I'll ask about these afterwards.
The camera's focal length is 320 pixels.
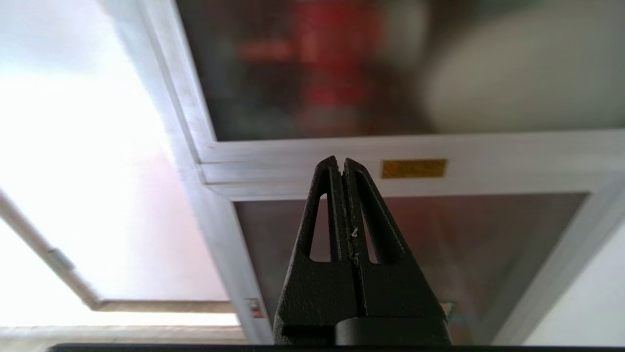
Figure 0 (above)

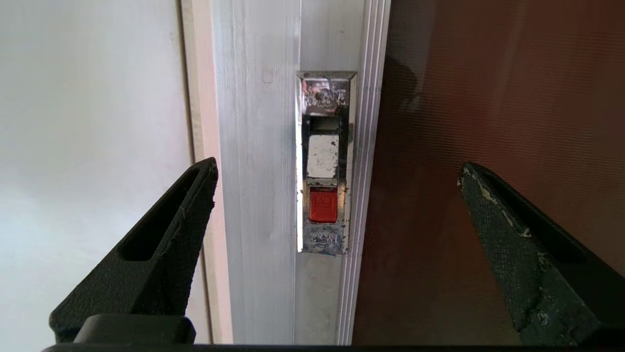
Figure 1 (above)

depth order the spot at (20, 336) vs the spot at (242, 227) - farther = spot at (20, 336)
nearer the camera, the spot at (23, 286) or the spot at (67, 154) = spot at (67, 154)
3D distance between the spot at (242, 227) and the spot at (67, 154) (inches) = 16.0
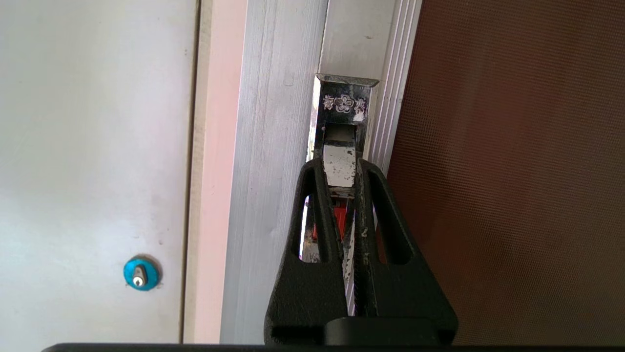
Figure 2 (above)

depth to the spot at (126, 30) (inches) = 15.0
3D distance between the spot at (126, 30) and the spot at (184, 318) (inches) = 15.8
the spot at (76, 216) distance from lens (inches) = 17.4
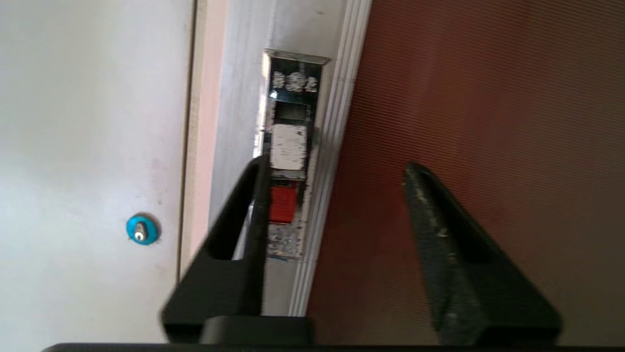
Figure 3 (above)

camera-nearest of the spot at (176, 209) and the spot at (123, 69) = spot at (123, 69)
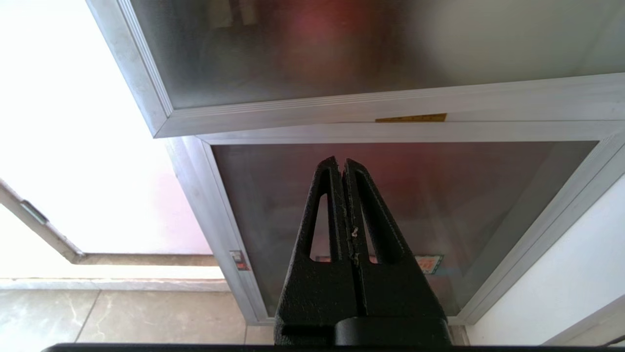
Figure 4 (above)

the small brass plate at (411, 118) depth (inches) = 16.2
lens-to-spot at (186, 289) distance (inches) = 47.4
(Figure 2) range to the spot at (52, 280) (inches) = 18.3
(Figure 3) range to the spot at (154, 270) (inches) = 18.8
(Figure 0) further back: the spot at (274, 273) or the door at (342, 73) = spot at (274, 273)
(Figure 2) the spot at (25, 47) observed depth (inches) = 15.5
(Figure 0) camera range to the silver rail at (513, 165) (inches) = 17.6
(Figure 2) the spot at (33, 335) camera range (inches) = 19.1
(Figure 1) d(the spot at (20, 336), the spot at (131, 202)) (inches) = 14.6
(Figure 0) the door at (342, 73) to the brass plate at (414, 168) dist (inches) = 7.0
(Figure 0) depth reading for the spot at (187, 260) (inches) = 39.2
